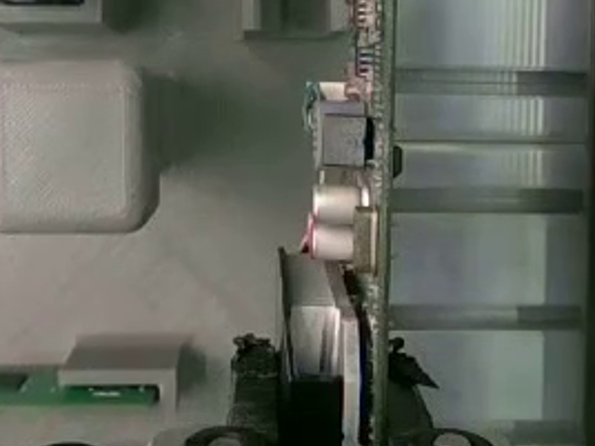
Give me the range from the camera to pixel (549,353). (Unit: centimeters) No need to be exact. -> 31 cm.
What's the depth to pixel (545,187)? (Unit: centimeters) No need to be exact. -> 30 cm.
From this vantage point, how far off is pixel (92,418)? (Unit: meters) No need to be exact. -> 0.29 m.
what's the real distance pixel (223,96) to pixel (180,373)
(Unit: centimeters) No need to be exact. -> 9 cm.
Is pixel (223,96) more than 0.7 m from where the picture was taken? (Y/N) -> N.
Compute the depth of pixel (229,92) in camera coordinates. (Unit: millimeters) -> 282 mm.
